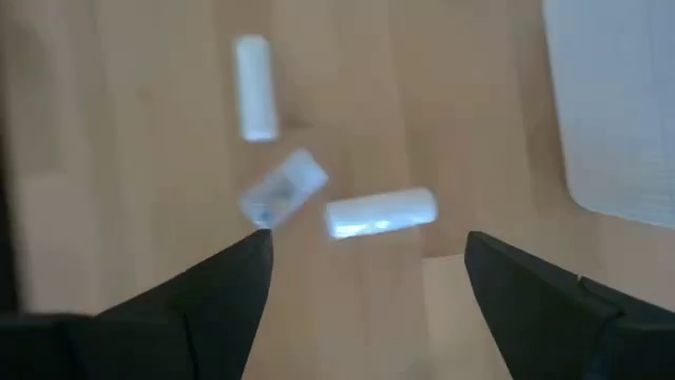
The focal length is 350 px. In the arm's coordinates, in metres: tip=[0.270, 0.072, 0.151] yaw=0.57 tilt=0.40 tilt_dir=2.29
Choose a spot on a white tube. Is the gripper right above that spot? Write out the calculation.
White tube: pixel (381, 211)
Spot straight below the gripper: (363, 224)
Gap right in the picture ≈ 0.013 m
Gap up in the picture ≈ 0.009 m
Picture right, in the arm's axes = (cos(yaw), sin(yaw)) = (cos(0.57), sin(0.57)) = (0.842, 0.540)
Picture up, in the arm's axes = (-sin(yaw), cos(yaw)) = (-0.540, 0.842)
Move = gap right * picture right + gap up * picture up = 0.013 * (0.842, 0.540) + 0.009 * (-0.540, 0.842) = (0.006, 0.015) m
New position = tip + move = (0.270, 0.072) + (0.006, 0.015) = (0.276, 0.087) m
Distance to move = sqrt(0.006^2 + 0.015^2) = 0.016 m
Lined up (within 0.02 m)? 0.016 < 0.02, so yes
